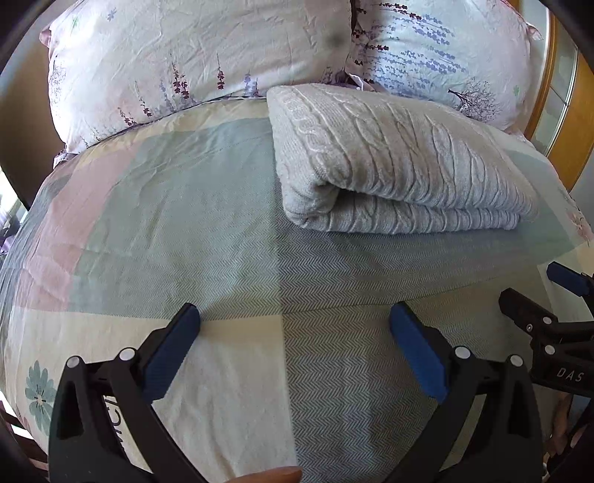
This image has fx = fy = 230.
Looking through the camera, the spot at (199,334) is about 0.096 meters away.
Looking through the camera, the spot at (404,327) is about 0.087 meters away.
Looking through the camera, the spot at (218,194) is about 0.151 meters away.
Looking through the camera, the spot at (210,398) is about 0.078 meters away.
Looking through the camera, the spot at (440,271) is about 0.115 meters away.
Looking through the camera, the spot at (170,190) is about 0.158 meters away.
